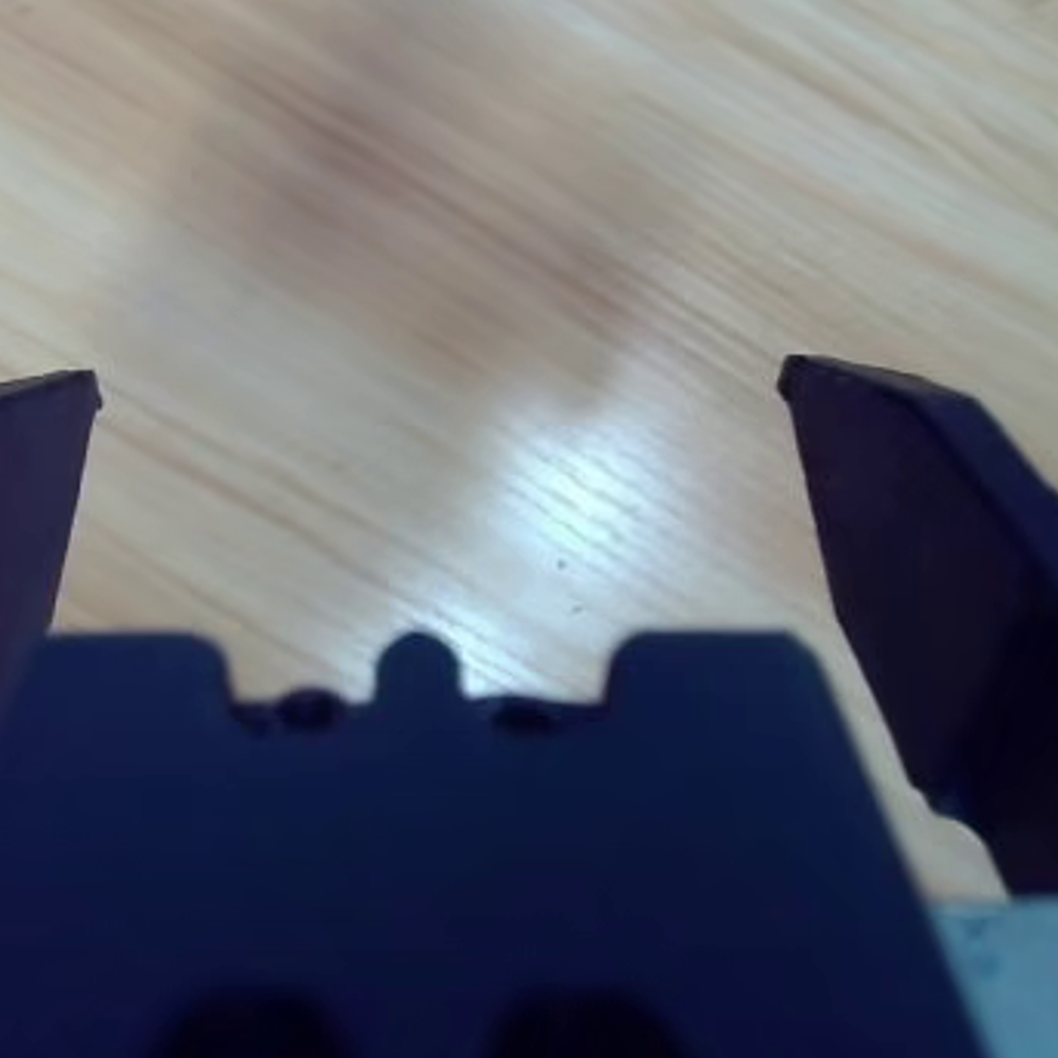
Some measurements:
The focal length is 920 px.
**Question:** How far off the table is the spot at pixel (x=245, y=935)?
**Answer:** 176 mm

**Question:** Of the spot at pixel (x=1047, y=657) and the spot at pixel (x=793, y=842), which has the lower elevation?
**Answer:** the spot at pixel (x=1047, y=657)

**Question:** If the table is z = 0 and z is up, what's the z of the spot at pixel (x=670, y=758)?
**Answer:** 168 mm

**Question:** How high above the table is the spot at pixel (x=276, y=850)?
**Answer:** 172 mm

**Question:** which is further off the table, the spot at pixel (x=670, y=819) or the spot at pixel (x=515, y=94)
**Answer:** the spot at pixel (x=670, y=819)

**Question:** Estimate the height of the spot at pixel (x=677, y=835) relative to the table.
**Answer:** 171 mm

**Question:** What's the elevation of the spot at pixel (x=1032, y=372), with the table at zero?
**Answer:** 0 mm

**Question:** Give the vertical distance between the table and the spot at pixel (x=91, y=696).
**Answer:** 164 mm

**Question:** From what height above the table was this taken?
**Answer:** 214 mm

